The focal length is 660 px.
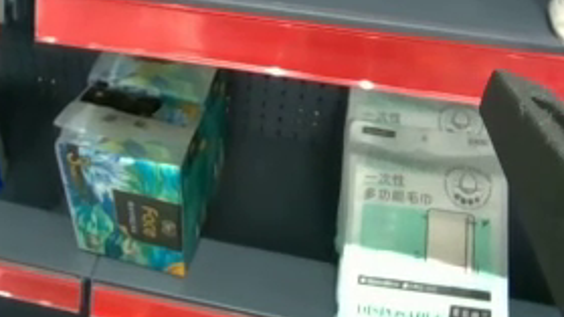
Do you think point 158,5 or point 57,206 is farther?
point 57,206

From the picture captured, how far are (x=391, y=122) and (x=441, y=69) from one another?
0.325m

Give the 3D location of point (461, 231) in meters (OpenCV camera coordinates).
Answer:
(0.187, 0.076, 0.745)

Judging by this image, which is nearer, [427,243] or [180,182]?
[180,182]

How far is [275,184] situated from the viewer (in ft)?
2.806

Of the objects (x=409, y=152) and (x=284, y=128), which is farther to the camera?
(x=284, y=128)

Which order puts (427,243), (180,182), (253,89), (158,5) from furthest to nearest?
(253,89) → (427,243) → (180,182) → (158,5)

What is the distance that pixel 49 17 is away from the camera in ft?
1.529

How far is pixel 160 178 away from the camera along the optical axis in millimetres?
635

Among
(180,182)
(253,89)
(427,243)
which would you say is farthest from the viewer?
(253,89)

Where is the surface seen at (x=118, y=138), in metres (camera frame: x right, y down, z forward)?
(-0.156, -0.019, 0.624)

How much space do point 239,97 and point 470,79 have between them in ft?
1.419

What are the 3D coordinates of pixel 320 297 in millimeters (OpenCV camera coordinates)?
(40, 153, 757)

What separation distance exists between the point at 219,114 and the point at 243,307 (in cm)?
21.7

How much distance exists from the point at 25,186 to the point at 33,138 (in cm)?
8.0

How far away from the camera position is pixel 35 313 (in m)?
1.028

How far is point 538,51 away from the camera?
18.11 inches

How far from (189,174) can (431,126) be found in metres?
0.296

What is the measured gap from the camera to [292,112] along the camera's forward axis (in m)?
0.867

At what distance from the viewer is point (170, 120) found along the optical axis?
65.3 centimetres

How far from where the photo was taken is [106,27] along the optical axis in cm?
46.6

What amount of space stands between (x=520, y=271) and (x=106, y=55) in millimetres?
544

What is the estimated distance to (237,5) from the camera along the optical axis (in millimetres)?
461
